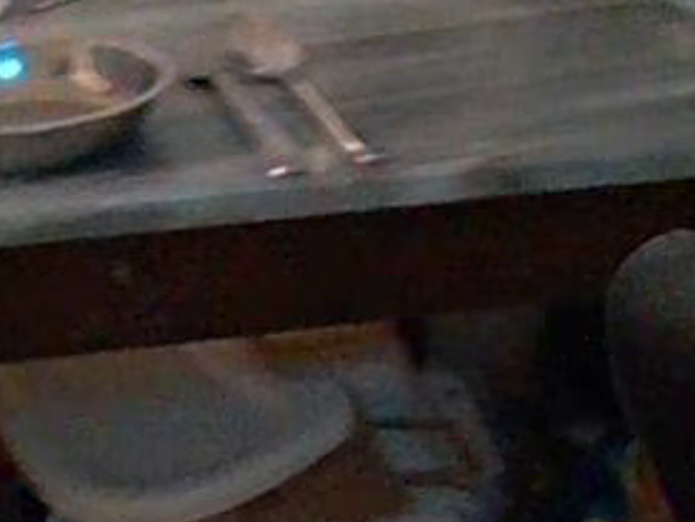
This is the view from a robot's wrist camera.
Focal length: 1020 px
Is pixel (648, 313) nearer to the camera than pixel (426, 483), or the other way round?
Of pixel (426, 483) and pixel (648, 313), the one in front from the camera's view is pixel (648, 313).
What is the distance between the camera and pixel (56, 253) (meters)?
Pixel (56, 253) lies at roughly 0.401 m from the camera.
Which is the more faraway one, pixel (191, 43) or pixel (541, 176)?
Measured from the camera, the farther of pixel (191, 43) and pixel (541, 176) is pixel (191, 43).
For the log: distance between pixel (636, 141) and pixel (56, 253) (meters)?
A string stretched from pixel (636, 141) to pixel (56, 253) would measure 0.257 m.
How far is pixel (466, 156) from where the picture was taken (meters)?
The image puts pixel (466, 156) at a depth of 0.445 m.
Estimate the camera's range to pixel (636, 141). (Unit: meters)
Pixel (636, 141) appears at a camera distance of 0.464 m.
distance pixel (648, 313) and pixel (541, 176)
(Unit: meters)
Pixel (648, 313) and pixel (541, 176) sit about 0.354 m from each other.
